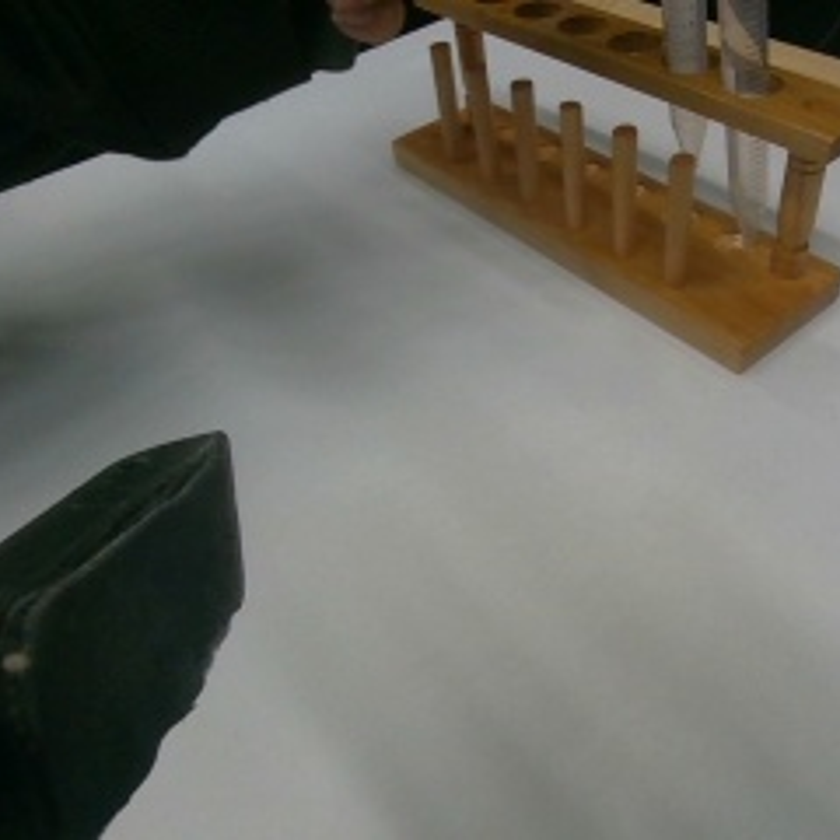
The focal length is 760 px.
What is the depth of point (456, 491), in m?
0.27
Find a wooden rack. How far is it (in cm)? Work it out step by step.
Location: (621, 222)
Opposite edges: (587, 278), (660, 51)
Size in the image = sqrt((660 - 587)^2 + (278 - 51)^2) = 238 px
Physical size: about 9.5 cm
Distance = focal length * physical size / size in the image = 760 * 9.5 / 238 = 30.3 cm
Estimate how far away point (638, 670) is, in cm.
22.1
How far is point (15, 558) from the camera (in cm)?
6.2
